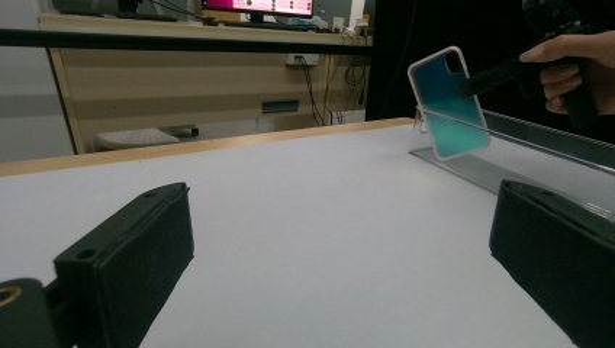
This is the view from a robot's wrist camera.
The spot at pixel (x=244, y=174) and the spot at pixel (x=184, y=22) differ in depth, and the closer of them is the spot at pixel (x=244, y=174).
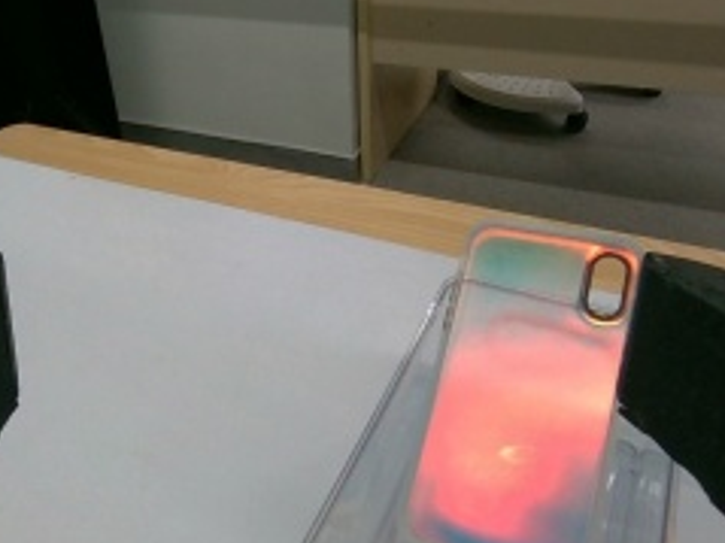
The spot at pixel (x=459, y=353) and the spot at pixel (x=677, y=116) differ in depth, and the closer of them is the spot at pixel (x=459, y=353).
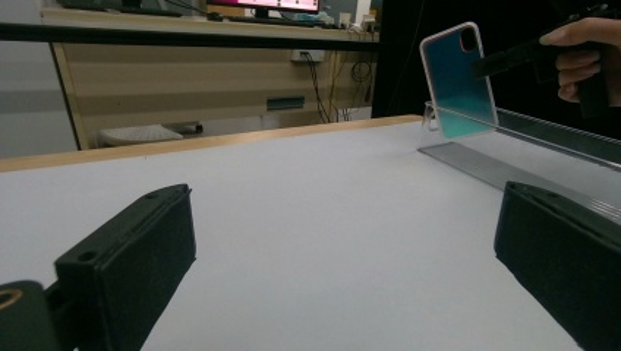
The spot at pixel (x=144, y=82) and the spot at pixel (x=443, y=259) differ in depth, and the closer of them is the spot at pixel (x=443, y=259).
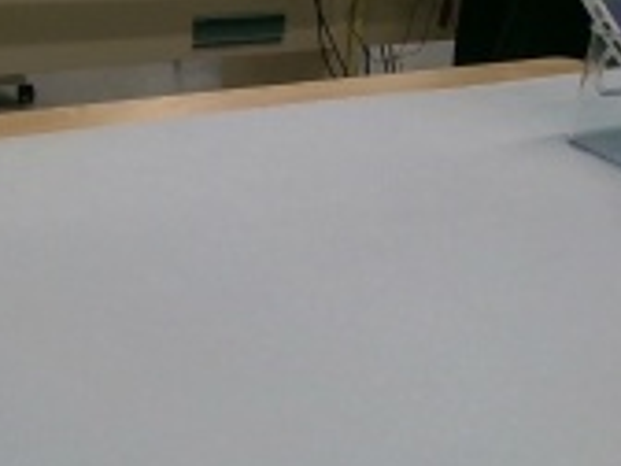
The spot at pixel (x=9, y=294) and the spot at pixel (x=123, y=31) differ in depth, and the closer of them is the spot at pixel (x=9, y=294).
